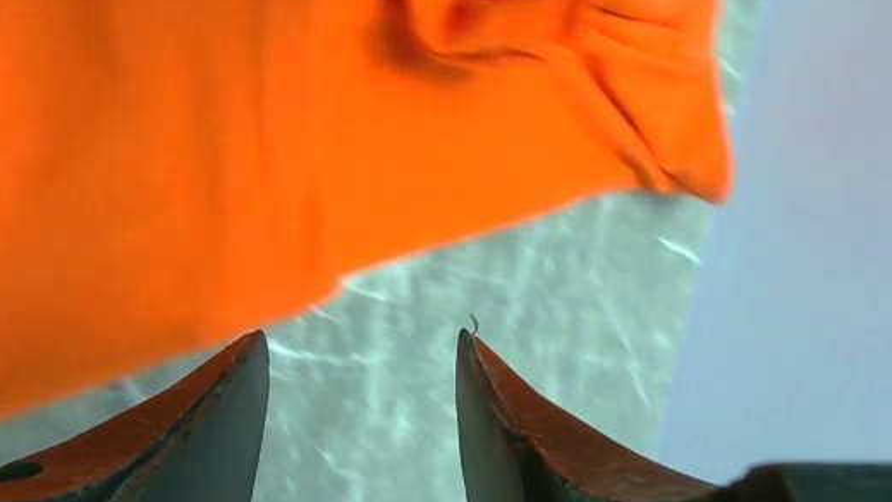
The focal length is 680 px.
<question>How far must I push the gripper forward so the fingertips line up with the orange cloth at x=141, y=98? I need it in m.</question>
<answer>around 0.047 metres</answer>
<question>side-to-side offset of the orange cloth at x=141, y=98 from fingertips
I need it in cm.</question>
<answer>5.1 centimetres left</answer>
